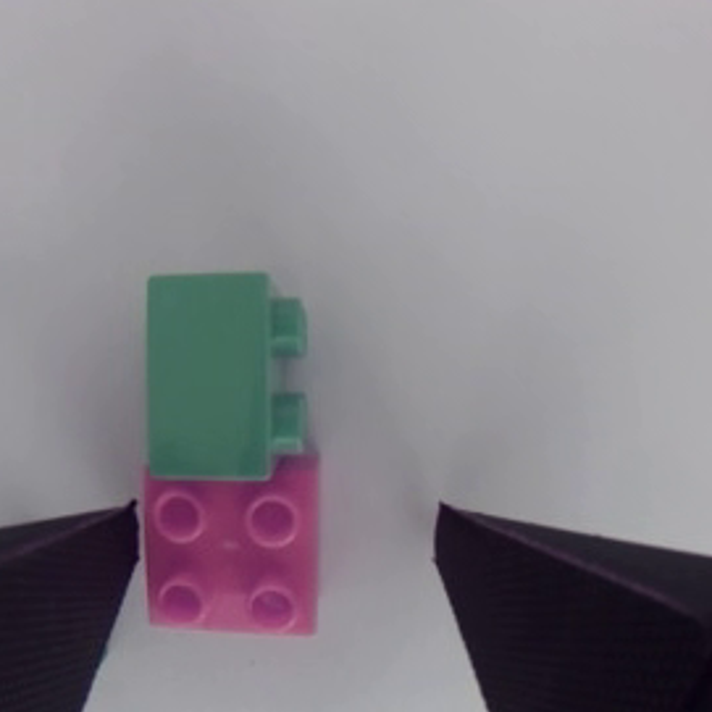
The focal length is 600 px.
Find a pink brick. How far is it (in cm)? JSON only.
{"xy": [227, 529], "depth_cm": 10.0}
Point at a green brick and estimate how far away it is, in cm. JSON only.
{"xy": [227, 421], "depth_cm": 9.0}
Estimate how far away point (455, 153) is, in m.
0.118
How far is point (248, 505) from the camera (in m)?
0.099
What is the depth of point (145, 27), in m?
0.123
